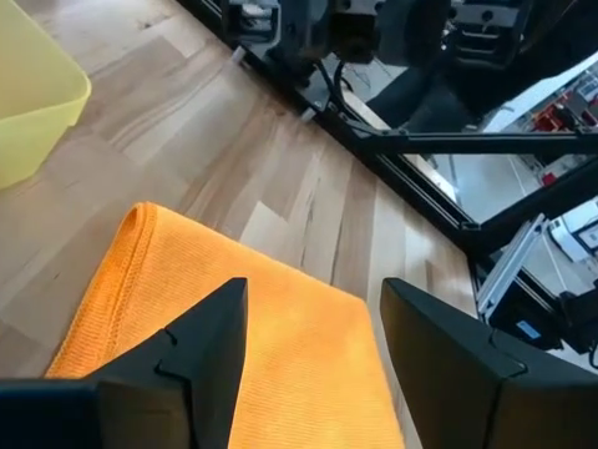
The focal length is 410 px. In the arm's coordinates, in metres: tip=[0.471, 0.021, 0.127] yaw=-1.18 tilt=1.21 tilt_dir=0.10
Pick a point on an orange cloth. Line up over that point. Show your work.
Orange cloth: at (313, 398)
Where the gripper would land: (128, 433)
Offset right in the picture ≈ 0.115 m
Offset up in the picture ≈ 0.042 m
Picture right, in the arm's axes = (cos(yaw), sin(yaw)) = (cos(-1.18), sin(-1.18)) = (0.381, -0.925)
Picture up, in the arm's axes = (-sin(yaw), cos(yaw)) = (0.925, 0.381)
Move = offset right · picture right + offset up · picture up = 0.115 · (0.381, -0.925) + 0.042 · (0.925, 0.381) = (0.083, -0.090) m
New position = tip + move = (0.471, 0.021) + (0.083, -0.090) = (0.554, -0.069) m
Distance to move = √(0.083² + (-0.090)²) = 0.122 m
Lined up before the move (within 0.02 m)? 0.122 ≥ 0.02, so no
